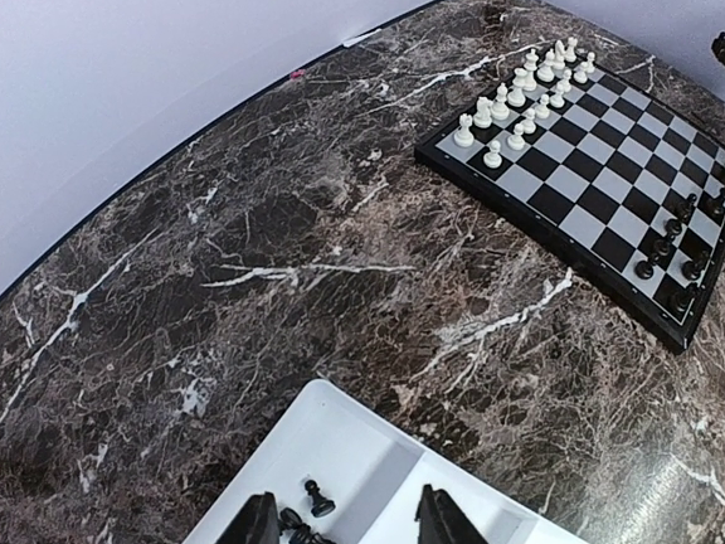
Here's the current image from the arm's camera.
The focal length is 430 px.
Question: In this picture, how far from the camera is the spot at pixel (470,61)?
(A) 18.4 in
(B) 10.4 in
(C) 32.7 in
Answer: A

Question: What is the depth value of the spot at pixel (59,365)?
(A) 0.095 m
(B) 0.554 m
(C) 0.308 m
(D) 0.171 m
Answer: C

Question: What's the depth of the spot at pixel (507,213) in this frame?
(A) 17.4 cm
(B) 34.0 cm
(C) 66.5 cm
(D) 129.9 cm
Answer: B

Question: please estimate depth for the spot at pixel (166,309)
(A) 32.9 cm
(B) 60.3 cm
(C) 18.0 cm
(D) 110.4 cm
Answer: A

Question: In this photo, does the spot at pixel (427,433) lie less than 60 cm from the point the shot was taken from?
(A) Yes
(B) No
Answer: A

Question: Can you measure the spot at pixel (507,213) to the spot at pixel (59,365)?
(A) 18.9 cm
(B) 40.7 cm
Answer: B

